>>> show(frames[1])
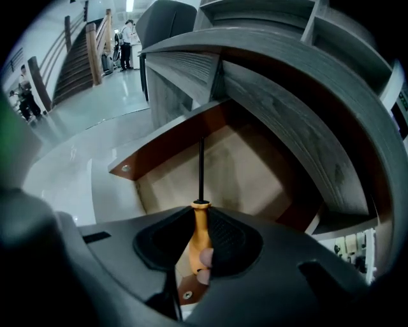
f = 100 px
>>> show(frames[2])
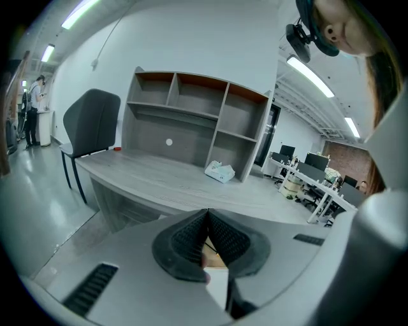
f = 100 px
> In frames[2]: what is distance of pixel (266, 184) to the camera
about 102.3 inches
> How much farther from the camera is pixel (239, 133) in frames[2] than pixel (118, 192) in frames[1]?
19.3 inches
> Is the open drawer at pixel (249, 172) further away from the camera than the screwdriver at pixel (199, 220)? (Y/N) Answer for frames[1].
Y
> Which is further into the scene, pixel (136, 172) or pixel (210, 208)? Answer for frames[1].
pixel (136, 172)
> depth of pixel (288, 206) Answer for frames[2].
about 64.1 inches
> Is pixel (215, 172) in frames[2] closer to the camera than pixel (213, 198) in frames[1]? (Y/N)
N
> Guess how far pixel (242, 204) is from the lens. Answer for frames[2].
about 14.7 inches
